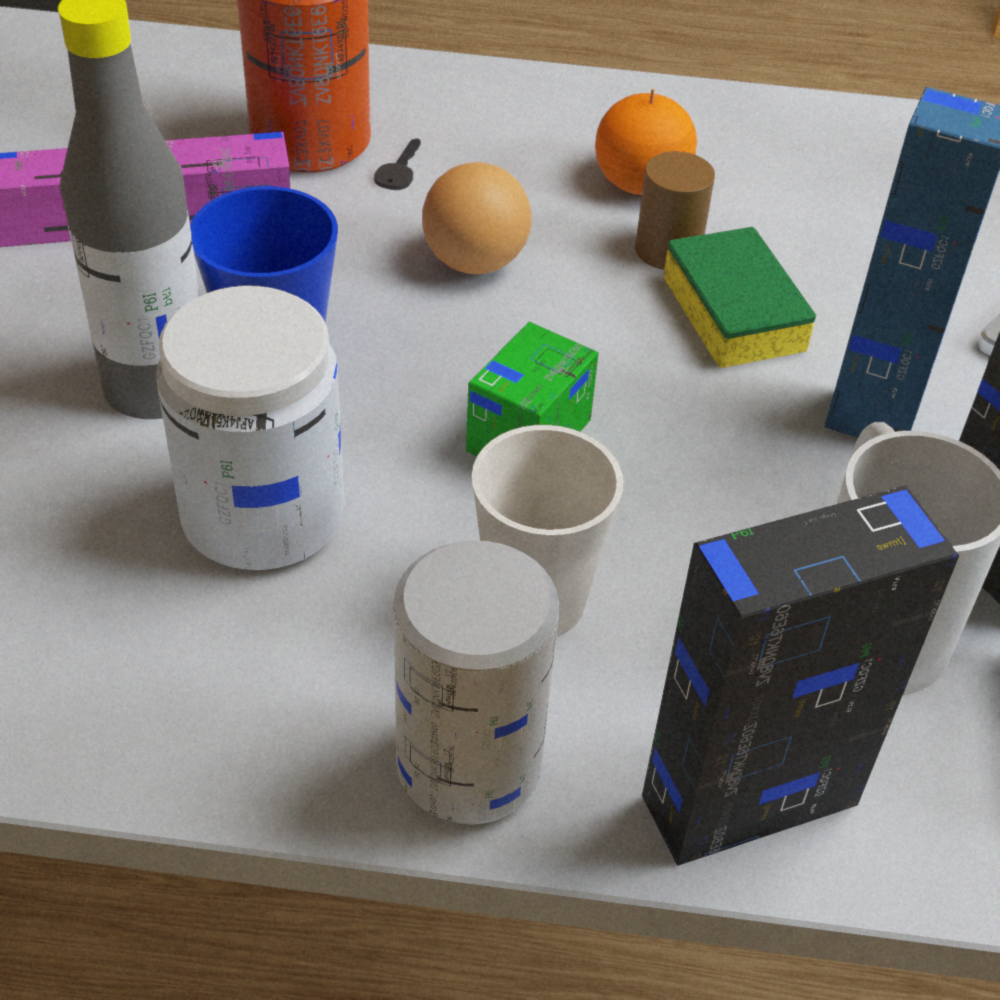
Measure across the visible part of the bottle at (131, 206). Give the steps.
Actual size ≈ 5.8 cm
Opposite edges: (66, 215), (185, 199)
Apparent size = √((185 - 66)² + (215 - 199)²) = 120 px
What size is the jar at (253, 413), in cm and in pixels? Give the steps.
Actual size ≈ 14.0 cm
Opposite edges: (232, 287), (279, 567)
Apparent size = √((279 - 232)² + (567 - 287)²) = 284 px
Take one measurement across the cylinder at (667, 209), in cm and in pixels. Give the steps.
Actual size ≈ 4.1 cm
Opposite edges: (640, 206), (707, 215)
Apparent size = √((707 - 640)² + (215 - 206)²) = 68 px
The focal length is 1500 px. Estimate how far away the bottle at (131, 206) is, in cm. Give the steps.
Depth = focal length · actual size / apparent size = 1500 · 5.8 / 120 = 72.5 cm
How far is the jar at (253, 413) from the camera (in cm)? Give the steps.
Depth = focal length · actual size / apparent size = 1500 · 14.0 / 284 = 73.9 cm
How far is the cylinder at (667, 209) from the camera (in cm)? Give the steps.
Depth = focal length · actual size / apparent size = 1500 · 4.1 / 68 = 90.4 cm
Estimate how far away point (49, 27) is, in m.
1.10
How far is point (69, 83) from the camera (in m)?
1.05
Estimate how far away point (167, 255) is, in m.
0.76
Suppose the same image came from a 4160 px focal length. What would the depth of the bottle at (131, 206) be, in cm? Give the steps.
Depth = focal length · actual size / apparent size = 4160 · 5.8 / 120 = 201.1 cm
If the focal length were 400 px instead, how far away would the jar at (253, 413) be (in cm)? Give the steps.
Depth = focal length · actual size / apparent size = 400 · 14.0 / 284 = 19.7 cm
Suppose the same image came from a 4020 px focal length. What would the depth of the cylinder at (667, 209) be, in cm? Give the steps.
Depth = focal length · actual size / apparent size = 4020 · 4.1 / 68 = 242.4 cm
